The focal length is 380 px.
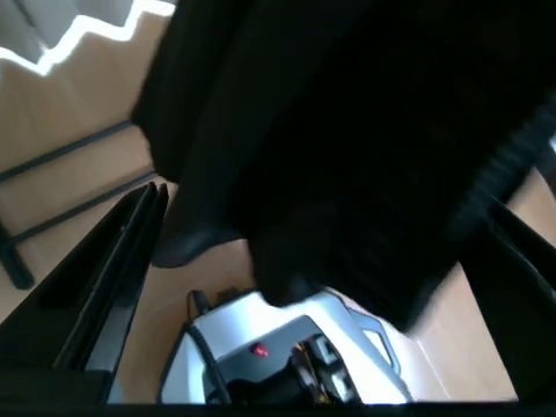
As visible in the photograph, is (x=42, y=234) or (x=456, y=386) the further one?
(x=456, y=386)

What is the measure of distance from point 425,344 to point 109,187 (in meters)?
1.059

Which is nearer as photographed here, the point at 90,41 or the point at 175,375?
the point at 175,375

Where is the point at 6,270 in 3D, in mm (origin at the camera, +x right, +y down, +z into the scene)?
(-658, 149, 904)

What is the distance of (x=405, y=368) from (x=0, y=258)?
1156mm

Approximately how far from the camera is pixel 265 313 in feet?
2.784

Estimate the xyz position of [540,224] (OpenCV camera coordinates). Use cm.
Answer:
(97.6, 5.7, 141.4)

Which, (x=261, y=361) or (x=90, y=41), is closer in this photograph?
(x=261, y=361)

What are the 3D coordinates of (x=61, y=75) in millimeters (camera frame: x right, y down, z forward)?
(-600, -369, 1036)

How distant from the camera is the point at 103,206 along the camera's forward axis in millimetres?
1018

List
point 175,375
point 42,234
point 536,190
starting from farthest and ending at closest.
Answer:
1. point 536,190
2. point 42,234
3. point 175,375

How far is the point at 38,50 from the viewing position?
96.8 centimetres

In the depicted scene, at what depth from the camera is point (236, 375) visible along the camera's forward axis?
2.666 feet

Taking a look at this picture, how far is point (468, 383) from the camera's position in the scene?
3.961 feet

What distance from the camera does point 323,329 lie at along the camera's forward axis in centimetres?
88.8

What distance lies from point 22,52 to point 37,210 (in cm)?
40.2

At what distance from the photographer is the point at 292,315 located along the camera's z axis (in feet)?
2.847

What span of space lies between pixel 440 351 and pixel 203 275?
787mm

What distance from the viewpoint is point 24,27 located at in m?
0.876

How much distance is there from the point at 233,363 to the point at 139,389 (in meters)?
0.327

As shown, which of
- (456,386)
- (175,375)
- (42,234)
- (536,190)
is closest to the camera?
(175,375)

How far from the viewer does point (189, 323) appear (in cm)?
79.6

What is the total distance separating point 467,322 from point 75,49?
146.5 centimetres
